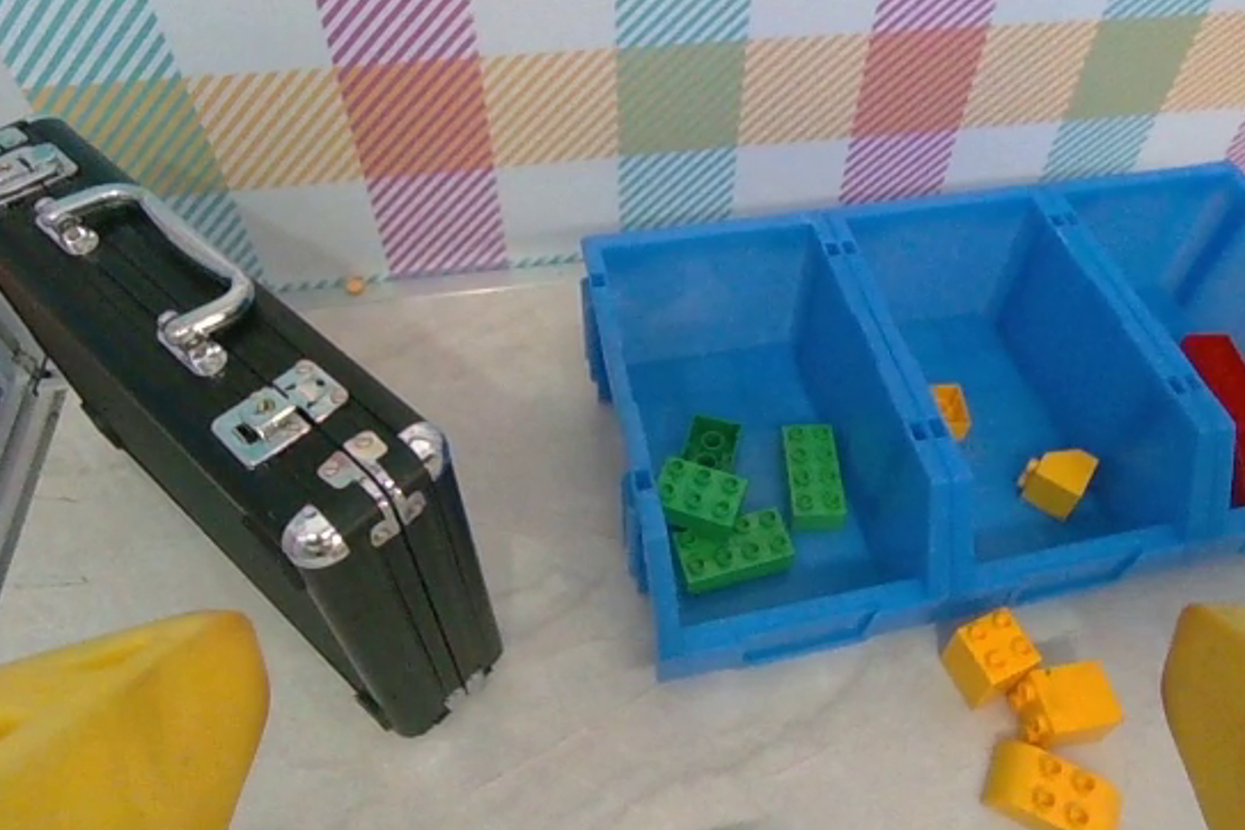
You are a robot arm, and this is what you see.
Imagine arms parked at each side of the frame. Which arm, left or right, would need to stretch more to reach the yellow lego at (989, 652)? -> left
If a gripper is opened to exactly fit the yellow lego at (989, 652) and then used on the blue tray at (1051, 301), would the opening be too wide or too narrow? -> too narrow
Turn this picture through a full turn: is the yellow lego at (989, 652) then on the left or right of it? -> right
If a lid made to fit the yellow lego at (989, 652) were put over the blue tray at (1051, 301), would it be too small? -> yes
